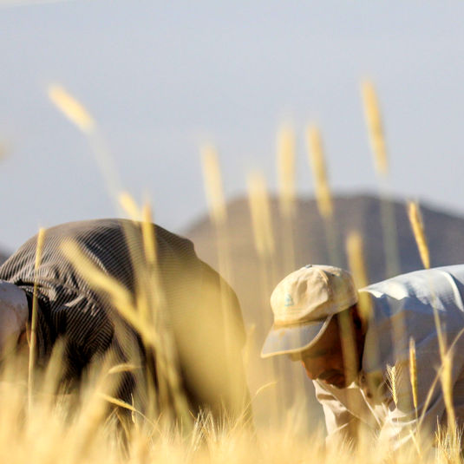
1. Is the dark striped garment located at x=113, y=334's width bigger than 0.2 m? (yes/no)
yes
